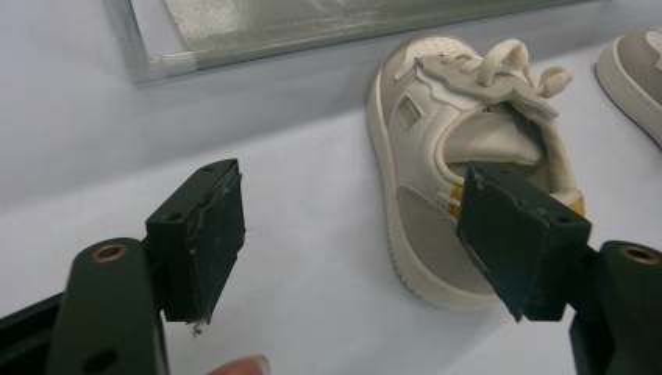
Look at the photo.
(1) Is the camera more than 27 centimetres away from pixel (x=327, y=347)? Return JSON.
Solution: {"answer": false}
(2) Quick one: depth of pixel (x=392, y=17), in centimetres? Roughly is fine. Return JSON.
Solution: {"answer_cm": 27}
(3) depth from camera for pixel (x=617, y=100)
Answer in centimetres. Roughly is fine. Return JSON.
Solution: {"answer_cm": 26}
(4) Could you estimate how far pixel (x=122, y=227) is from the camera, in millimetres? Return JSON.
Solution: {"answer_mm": 146}
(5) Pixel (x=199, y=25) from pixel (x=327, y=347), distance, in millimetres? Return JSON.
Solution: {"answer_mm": 208}
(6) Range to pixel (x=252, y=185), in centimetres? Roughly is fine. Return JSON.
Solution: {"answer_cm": 17}
